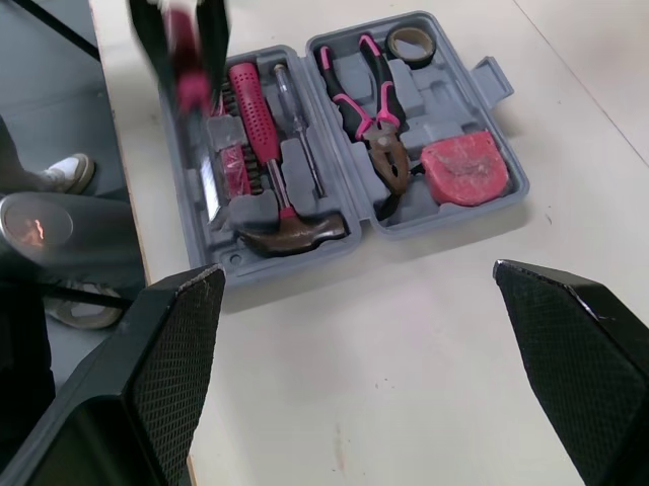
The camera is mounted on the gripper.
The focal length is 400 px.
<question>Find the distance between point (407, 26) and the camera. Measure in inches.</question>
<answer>13.9 inches from the camera.</answer>
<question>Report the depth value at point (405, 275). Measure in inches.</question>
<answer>It's about 11.0 inches away.</answer>
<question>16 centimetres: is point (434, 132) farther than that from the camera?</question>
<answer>Yes.</answer>
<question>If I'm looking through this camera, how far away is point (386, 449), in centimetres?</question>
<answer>Around 24.3 centimetres.</answer>
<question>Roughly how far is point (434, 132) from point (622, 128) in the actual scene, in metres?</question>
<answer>Around 0.162 metres.</answer>
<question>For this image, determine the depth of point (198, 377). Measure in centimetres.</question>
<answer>Roughly 8.1 centimetres from the viewpoint.</answer>
